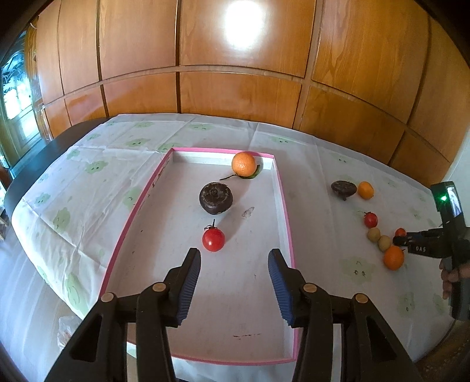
**Tell me if the red tomato would slide into a 10 millimetres opening without touching the sides. Return a boolean.**
false

**Give me the direct distance from the bench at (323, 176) to the dark fruit at (216, 197).**
232 millimetres

